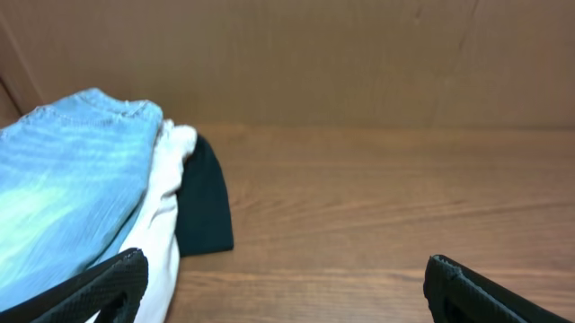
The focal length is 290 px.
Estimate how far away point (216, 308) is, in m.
0.278
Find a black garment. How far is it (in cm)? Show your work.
Position in the image: (205, 202)
Endpoints: (177, 197), (226, 191)
Span in pixels = √((226 - 177)² + (197 - 191)²) = 49 px
Actual span ≈ 6.9 cm
Depth = focal length × actual span / span in pixels = 290 × 6.9 / 49 = 40.8 cm
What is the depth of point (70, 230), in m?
0.283
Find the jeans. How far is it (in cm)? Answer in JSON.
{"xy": [63, 187], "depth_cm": 33.6}
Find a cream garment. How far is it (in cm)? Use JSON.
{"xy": [161, 223], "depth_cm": 31.6}
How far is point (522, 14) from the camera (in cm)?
51.8
